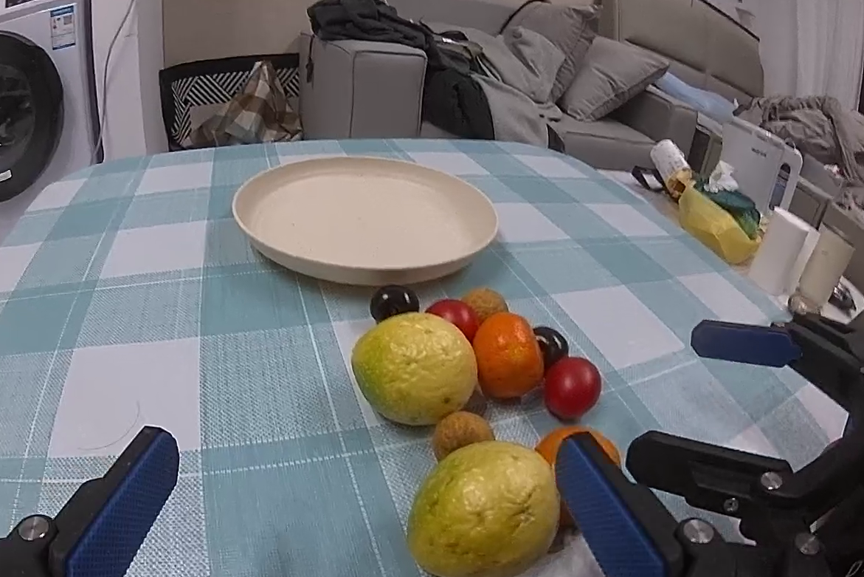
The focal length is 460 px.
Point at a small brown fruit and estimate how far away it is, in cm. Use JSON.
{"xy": [462, 429], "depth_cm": 21.1}
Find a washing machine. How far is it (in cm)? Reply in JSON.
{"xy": [15, 125], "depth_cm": 116.8}
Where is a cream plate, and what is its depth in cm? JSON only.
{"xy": [331, 219], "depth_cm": 43.7}
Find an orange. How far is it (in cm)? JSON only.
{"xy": [507, 352], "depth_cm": 24.4}
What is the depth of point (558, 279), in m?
0.388
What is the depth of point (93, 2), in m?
1.010
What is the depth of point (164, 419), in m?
0.237
